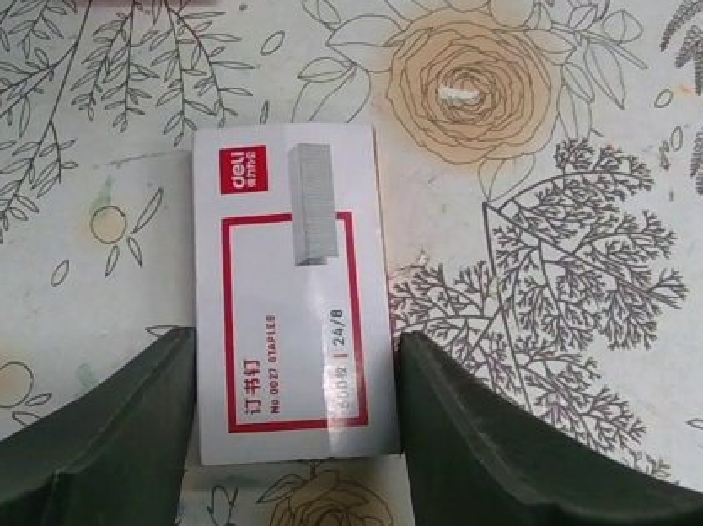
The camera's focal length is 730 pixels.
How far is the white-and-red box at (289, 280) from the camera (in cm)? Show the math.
Physical size: about 6.7 cm
Opposite edges: (280, 124), (300, 458)
Apparent size = sqrt((300 - 280)^2 + (458 - 124)^2) = 335 px
Distance = focal length * physical size / apparent size = 730 * 6.7 / 335 = 14.6 cm
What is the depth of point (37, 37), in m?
0.17
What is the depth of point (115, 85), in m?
0.17
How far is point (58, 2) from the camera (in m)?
0.17
